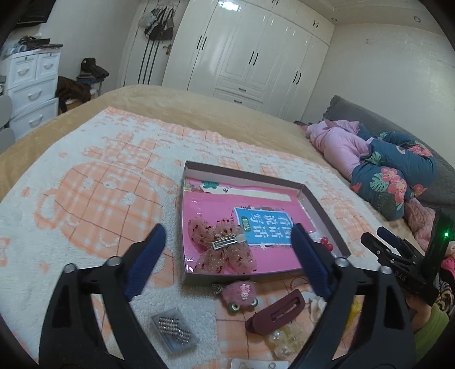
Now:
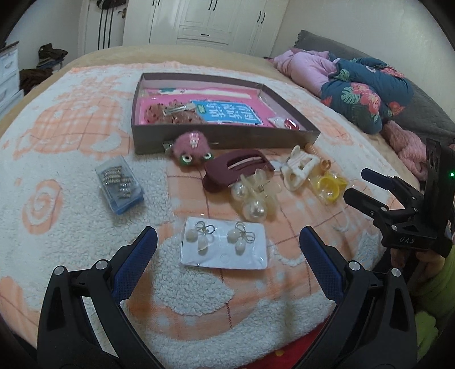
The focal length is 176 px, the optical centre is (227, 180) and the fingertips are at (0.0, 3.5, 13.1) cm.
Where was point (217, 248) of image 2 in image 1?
out of view
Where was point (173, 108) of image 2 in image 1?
[222, 240]
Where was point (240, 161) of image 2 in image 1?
[282, 314]
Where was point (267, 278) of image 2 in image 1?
out of view
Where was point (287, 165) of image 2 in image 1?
[316, 299]
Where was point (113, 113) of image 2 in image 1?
[153, 214]
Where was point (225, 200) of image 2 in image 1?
[262, 338]
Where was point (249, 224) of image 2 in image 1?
[279, 362]
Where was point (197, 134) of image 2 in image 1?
[248, 285]
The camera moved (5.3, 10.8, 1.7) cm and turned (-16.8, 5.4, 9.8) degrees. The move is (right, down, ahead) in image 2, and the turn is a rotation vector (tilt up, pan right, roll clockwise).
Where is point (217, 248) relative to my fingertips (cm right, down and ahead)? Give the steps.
Same point in image 1: out of view, so can't triangulate
Estimated depth ≈ 12.0 cm
Right of the camera ≈ -0.7 cm
Down from the camera ≈ 4.9 cm
From the fingertips = (right, down, depth) - fingertips = (-0.7, 4.9, 12.0) - (0.0, 3.5, 13.1) = (-0.7, 1.4, -1.1) cm
If I closed now, would that point be between the fingertips? maybe
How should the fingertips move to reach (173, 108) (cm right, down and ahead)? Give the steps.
Same point in image 1: (222, 240)
Lens distortion: too large to triangulate
Estimated depth ≈ 20.9 cm
Right of the camera ≈ -7.1 cm
Down from the camera ≈ -9.5 cm
From the fingertips = (right, down, depth) - fingertips = (-7.1, -9.5, 20.9) - (0.0, 3.5, 13.1) = (-7.1, -13.0, 7.8) cm
If I closed now, would that point be between the fingertips? no
